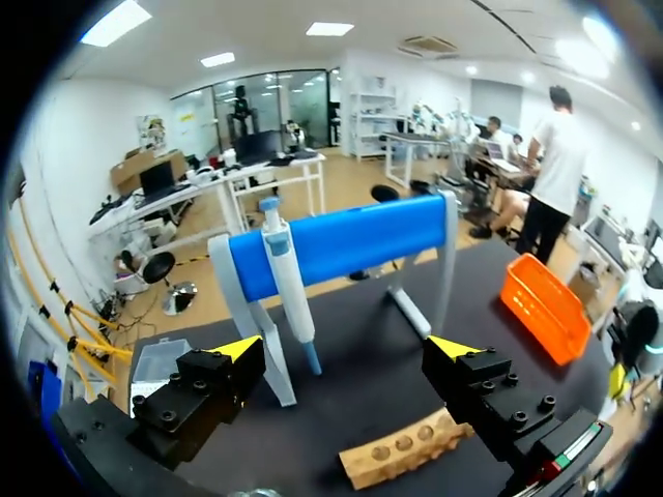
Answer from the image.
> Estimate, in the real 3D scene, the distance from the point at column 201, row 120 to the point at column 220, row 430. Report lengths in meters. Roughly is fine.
Roughly 5.9 m
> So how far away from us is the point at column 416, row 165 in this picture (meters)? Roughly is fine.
Roughly 4.1 m
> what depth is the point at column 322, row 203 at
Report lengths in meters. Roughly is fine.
Roughly 1.8 m
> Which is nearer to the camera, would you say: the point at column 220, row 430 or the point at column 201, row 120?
The point at column 220, row 430
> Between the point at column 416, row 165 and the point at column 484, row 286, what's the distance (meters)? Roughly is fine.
Roughly 4.3 m
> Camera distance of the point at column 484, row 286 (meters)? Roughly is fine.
Roughly 0.5 m
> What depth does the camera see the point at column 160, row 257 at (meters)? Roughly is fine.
Roughly 1.3 m
